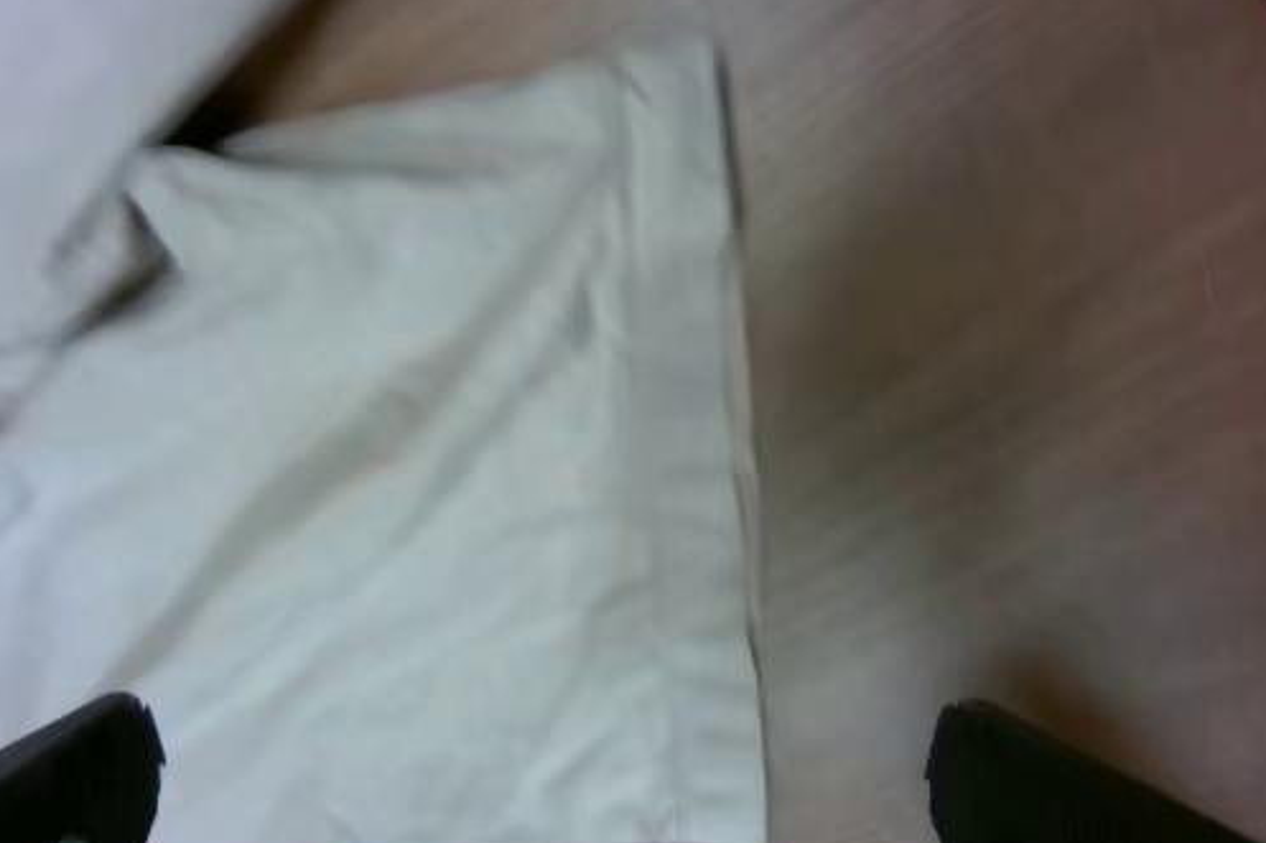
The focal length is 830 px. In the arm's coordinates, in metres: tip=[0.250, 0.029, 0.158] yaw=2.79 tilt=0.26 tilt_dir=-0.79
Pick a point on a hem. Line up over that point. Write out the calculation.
Hem: at (691, 444)
Where the gripper would land: (677, 385)
Offset right in the picture ≈ 0.006 m
Offset up in the picture ≈ -0.019 m
Picture right, in the arm's axes = (cos(yaw), sin(yaw)) = (cos(2.79), sin(2.79)) = (-0.939, 0.344)
Picture up, in the arm's axes = (-sin(yaw), cos(yaw)) = (-0.344, -0.939)
Move = offset right × picture right + offset up × picture up = 0.006 × (-0.939, 0.344) + (-0.019) × (-0.344, -0.939) = (0.001, 0.020) m
New position = tip + move = (0.250, 0.029) + (0.001, 0.020) = (0.251, 0.049) m
Distance to move = √(0.001² + 0.020²) = 0.02002 m
Lined up before the move (within 0.02 m)? 0.02002 ≥ 0.02, so no
